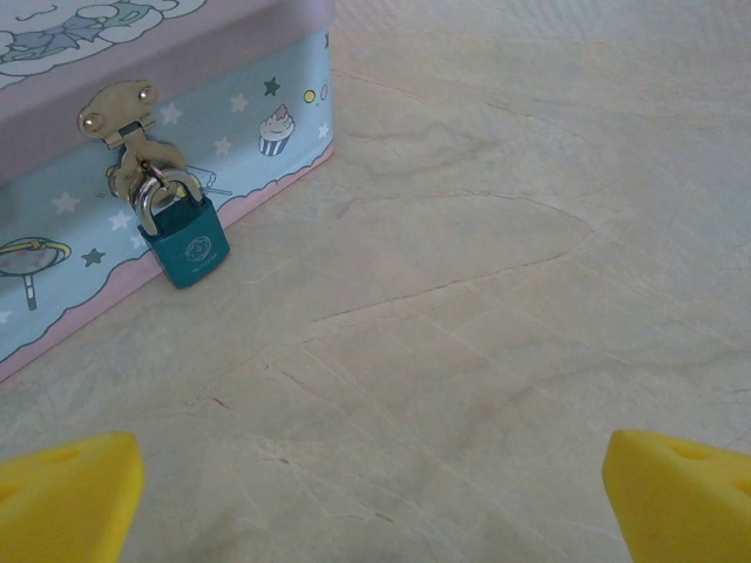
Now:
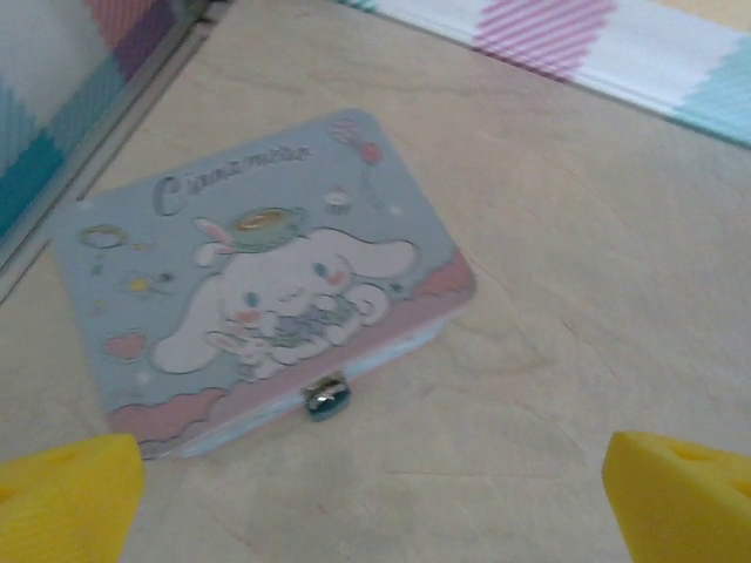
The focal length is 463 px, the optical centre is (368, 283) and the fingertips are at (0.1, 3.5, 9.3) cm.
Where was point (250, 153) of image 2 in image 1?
out of view
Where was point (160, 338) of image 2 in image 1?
out of view
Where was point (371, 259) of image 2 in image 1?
out of view
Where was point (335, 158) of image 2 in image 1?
out of view
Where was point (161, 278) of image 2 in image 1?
out of view
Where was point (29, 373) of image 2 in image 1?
out of view
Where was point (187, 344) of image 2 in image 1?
out of view
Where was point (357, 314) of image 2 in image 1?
[153, 12]
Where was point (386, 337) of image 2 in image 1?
[206, 25]
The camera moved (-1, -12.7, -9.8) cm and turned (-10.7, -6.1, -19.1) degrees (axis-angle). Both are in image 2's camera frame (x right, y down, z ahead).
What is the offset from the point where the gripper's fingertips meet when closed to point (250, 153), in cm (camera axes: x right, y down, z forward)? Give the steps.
In image 1: out of view, so can't triangulate
Depth ≈ 24.1 cm
Right of the camera = (x - centre x) · depth / focal length = (250 - 368) · 24.1 / 463 = -6.1 cm
Down from the camera = (y - centre y) · depth / focal length = (153 - 283) · 24.1 / 463 = -6.8 cm
Offset = (right, down, depth) - fingertips = (-6.1, -6.8, 24.1) - (0.1, 3.5, 9.3) = (-6.2, -10.3, 14.8) cm
If I closed now, would that point be between the fingertips? no
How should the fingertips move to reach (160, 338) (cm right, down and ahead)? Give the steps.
In image 1: out of view, so can't triangulate
Depth ≈ 20.0 cm
Right of the camera = (x - centre x) · depth / focal length = (160 - 368) · 20.0 / 463 = -9.0 cm
Down from the camera = (y - centre y) · depth / focal length = (338 - 283) · 20.0 / 463 = 2.4 cm
Offset = (right, down, depth) - fingertips = (-9.0, 2.4, 20.0) - (0.1, 3.5, 9.3) = (-9.1, -1.1, 10.7) cm
If I closed now, would that point be between the fingertips? no
